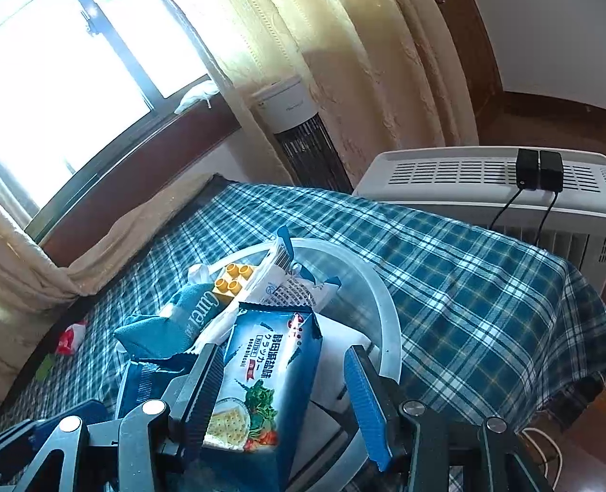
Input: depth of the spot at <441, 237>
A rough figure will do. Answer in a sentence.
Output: It's 0.21 metres away.
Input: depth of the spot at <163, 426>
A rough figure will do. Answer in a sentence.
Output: It's 0.07 metres away.
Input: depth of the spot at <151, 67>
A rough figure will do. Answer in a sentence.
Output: It's 0.60 metres away.
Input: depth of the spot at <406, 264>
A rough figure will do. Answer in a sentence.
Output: It's 0.21 metres away.
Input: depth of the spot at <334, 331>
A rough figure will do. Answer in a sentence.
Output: It's 0.15 metres away.
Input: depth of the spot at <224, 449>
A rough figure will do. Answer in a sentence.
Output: It's 0.10 metres away.
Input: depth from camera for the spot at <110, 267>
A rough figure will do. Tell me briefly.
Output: Maybe 0.50 metres.
